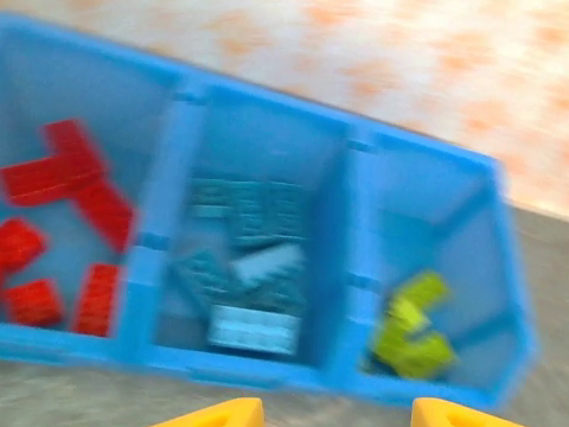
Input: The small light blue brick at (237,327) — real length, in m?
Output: 0.068 m
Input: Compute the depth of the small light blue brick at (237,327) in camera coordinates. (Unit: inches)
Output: 14.5 in
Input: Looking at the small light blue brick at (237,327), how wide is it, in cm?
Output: 3.1 cm
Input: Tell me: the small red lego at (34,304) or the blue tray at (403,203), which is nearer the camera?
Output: the small red lego
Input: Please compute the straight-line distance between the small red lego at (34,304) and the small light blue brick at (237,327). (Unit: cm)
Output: 15.1 cm
